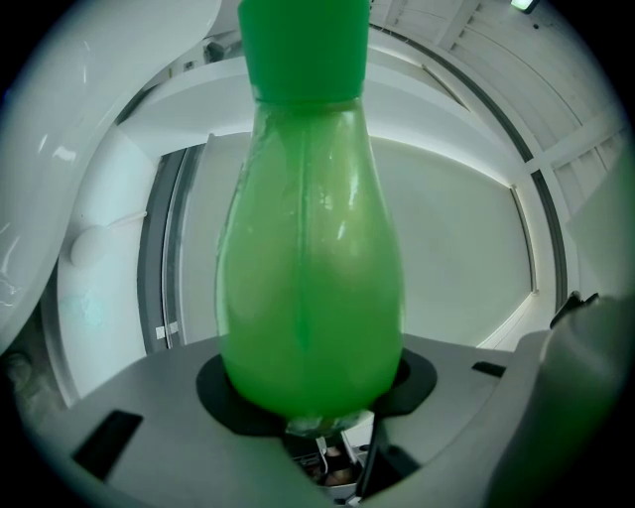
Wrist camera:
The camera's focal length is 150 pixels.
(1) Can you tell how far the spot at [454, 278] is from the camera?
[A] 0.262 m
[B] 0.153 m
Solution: [A] 0.262 m
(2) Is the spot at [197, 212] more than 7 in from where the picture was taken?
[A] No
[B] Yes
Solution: [B] Yes
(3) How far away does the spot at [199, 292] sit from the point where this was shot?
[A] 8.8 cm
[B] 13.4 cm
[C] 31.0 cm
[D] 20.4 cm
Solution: [C] 31.0 cm
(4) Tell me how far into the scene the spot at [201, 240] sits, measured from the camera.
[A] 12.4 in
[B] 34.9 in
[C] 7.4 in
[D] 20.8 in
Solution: [A] 12.4 in
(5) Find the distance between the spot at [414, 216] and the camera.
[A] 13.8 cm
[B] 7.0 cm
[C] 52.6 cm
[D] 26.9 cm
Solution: [D] 26.9 cm
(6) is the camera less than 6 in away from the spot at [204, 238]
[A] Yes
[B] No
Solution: [B] No
